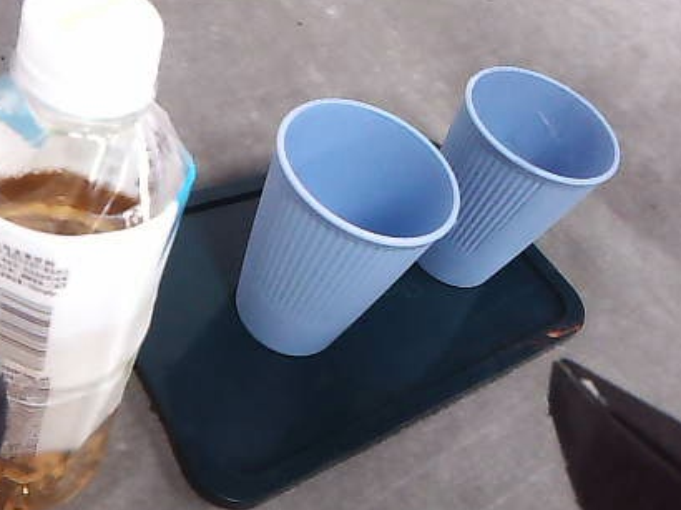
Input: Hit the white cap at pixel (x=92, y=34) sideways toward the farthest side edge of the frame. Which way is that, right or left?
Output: right
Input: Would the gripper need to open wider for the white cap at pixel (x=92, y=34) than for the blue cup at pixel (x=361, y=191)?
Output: no
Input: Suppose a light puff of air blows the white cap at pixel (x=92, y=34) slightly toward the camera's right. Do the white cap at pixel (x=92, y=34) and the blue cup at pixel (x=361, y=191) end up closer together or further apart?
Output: closer together
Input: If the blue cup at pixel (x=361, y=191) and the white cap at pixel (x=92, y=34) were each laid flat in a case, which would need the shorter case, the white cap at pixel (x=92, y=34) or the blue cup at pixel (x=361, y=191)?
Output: the white cap
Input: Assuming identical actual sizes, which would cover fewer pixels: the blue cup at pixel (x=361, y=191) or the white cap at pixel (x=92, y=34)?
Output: the blue cup
